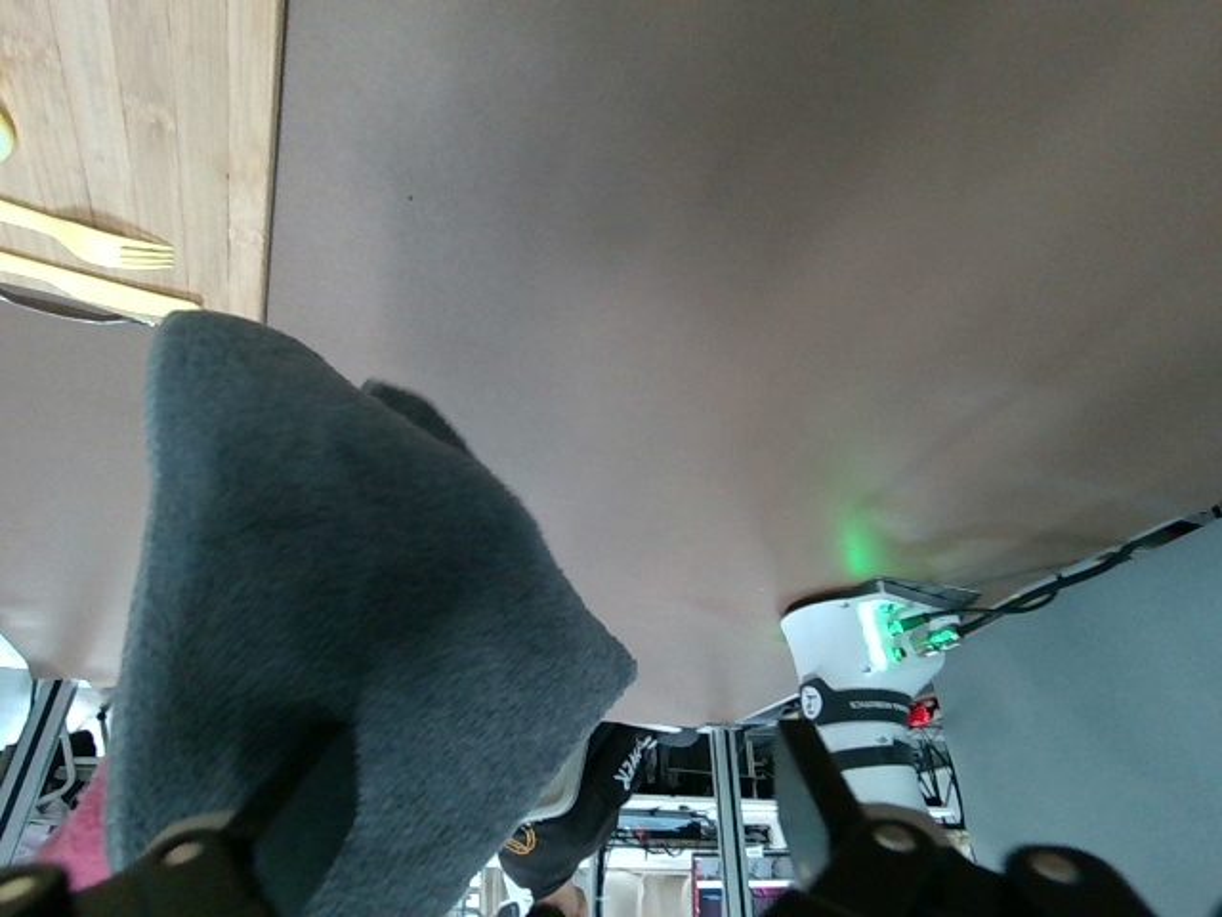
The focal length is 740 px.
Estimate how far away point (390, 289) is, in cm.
46.1
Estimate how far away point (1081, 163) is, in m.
0.39
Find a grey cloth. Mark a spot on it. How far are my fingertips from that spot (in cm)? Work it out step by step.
Where the fingertips would meet: at (566, 730), depth ≈ 16.4 cm
Grey cloth: at (340, 568), depth ≈ 16.9 cm
Ahead = object depth - fingertip depth = 16.9 - 16.4 = 0.5 cm
Right of the fingertips ≈ -5.2 cm
Down from the fingertips ≈ -3.5 cm
Straight-line distance = √(ahead² + right² + down²) = √(0.5² + (-5.2)² + (-3.5)²) = 6.3 cm
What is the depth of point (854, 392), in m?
0.55
